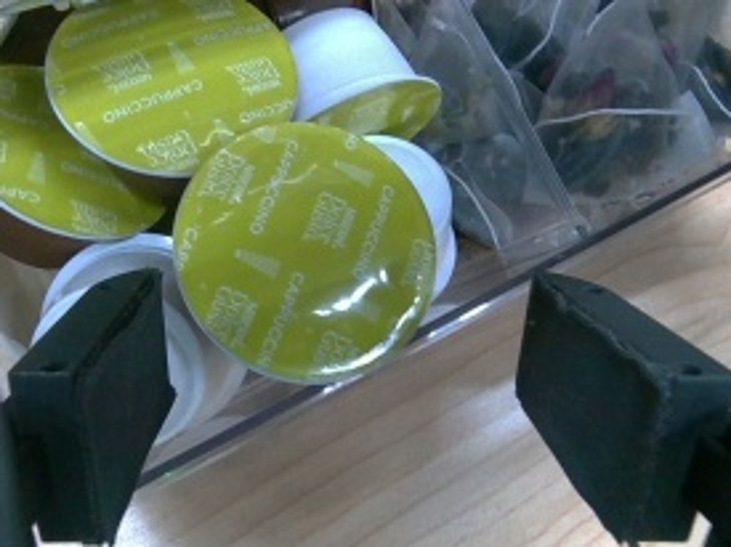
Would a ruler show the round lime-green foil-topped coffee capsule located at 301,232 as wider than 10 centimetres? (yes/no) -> no
